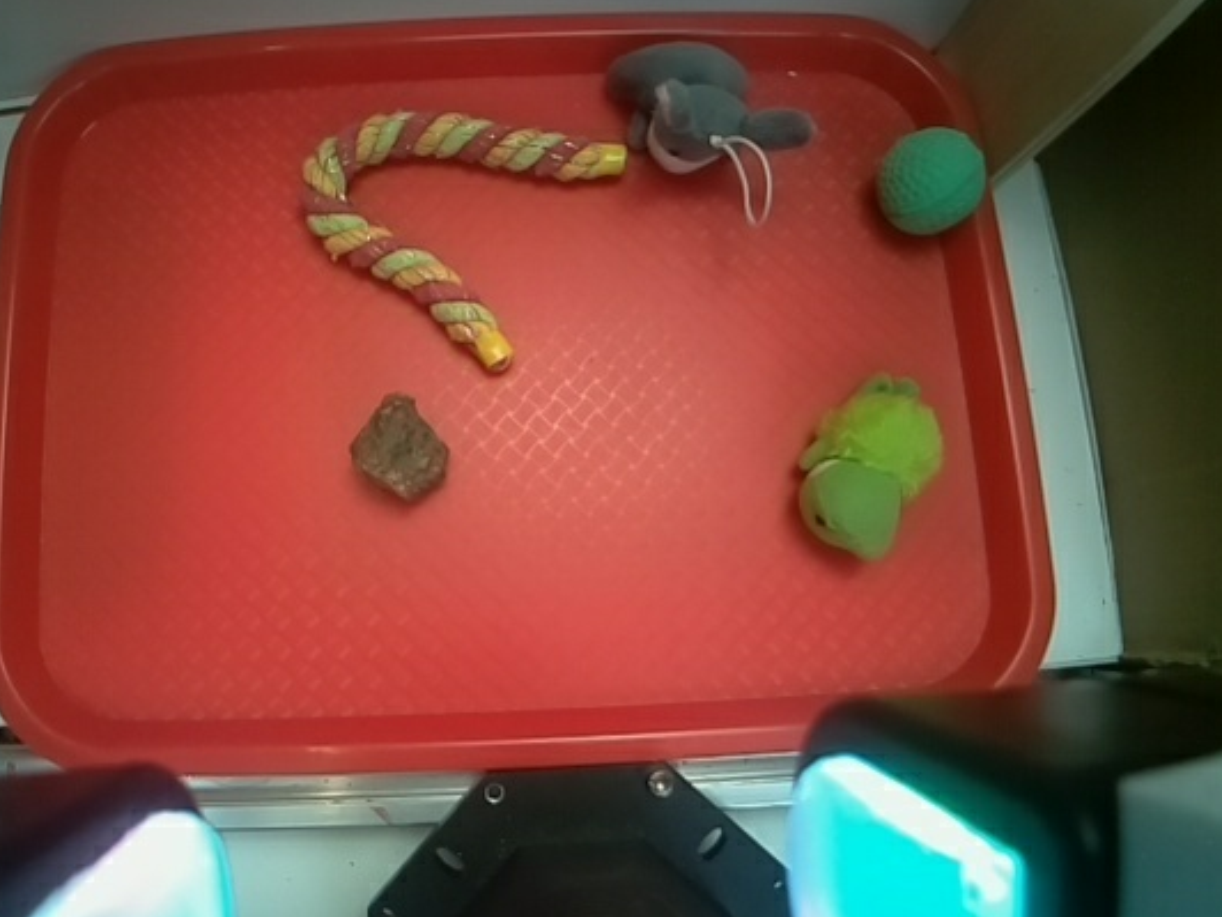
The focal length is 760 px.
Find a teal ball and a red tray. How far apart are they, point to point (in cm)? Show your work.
Teal ball: at (931, 178), depth ≈ 28.6 cm
Red tray: at (230, 633), depth ≈ 28.8 cm
Offset in the image plane ≈ 32.4 cm
Depth offset = 28.8 - 28.6 = 0.2 cm
Total distance = sqrt(offset in the image plane^2 + depth offset^2) = sqrt(32.4^2 + 0.2^2) = 32.4 cm
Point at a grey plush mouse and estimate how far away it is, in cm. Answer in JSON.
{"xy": [704, 109], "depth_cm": 27.4}
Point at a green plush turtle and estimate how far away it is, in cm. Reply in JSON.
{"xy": [871, 463], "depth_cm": 27.2}
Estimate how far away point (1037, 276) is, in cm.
31.0
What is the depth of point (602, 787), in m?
0.264
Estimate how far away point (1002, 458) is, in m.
0.291
